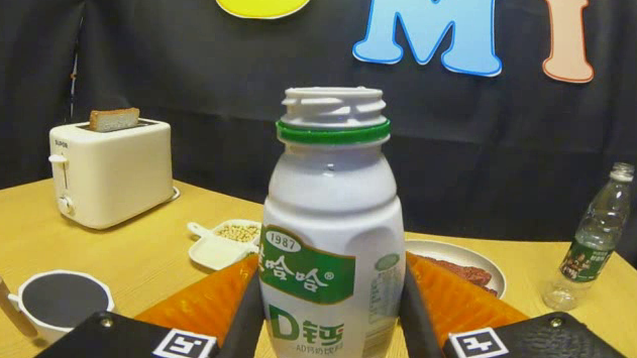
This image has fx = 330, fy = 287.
**Question:** In this picture, how far from the camera is pixel (60, 77)?
**Answer:** That's 903 mm.

**Question:** Say the depth of pixel (464, 84).
**Answer:** Roughly 685 mm.

**Question:** Please report the distance between the lens and pixel (487, 176).
**Answer:** That's 729 mm.

**Question:** What's the distance from my viewpoint to pixel (89, 77)?
**Answer:** Roughly 905 mm from the viewpoint.

**Question:** Depth of pixel (318, 79) from the viewer?
**Answer:** Around 747 mm.

